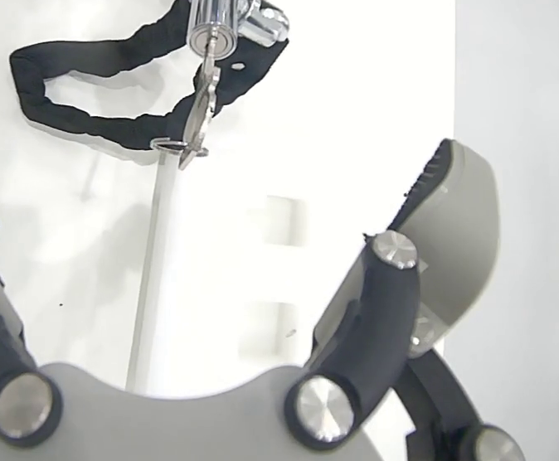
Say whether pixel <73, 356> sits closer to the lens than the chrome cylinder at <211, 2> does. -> No
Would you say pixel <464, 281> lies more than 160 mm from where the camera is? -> No
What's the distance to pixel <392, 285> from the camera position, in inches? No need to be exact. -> 3 in
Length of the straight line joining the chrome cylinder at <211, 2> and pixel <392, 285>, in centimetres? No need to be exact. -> 12 cm
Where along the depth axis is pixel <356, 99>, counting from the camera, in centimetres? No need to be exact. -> 42 cm
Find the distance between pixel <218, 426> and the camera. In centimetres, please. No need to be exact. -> 6 cm
